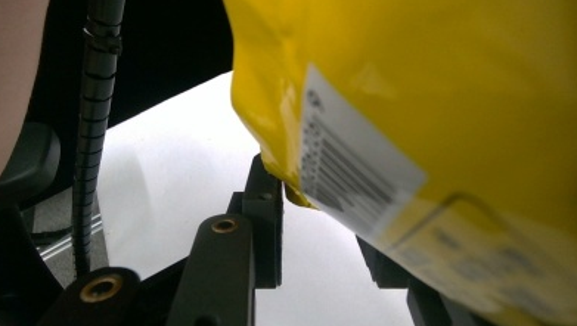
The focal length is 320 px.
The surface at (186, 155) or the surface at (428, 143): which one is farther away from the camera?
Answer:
The surface at (186, 155)
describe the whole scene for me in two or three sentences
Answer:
a black gripper is up against a shiny yellow package that fills much of the right side of the view, with a barcode printed on a white patch. below it is a plain white surface, and on the left there's a black spiral-wrapped cable with some dark things behind it.
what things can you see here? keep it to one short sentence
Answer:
a shiny yellow package with a barcode, black gripper parts, a black cable in a spiral wrap and a white surface.
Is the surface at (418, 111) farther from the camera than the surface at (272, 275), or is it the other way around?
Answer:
The surface at (272, 275)
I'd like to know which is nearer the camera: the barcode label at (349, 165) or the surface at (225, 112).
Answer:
The barcode label at (349, 165)
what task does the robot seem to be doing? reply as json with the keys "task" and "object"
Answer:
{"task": "gripping or handling a package", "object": "shiny yellow package"}
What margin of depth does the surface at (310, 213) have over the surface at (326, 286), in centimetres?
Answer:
4.2 centimetres
